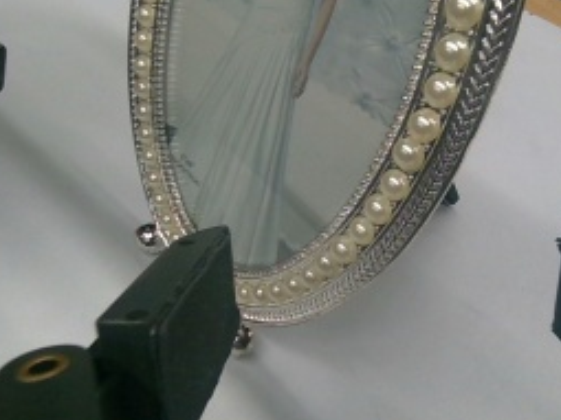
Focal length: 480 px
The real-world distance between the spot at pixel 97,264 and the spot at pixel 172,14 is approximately 0.096m.
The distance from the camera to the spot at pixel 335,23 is 0.120m.
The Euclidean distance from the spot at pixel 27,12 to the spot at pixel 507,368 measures 0.320m.
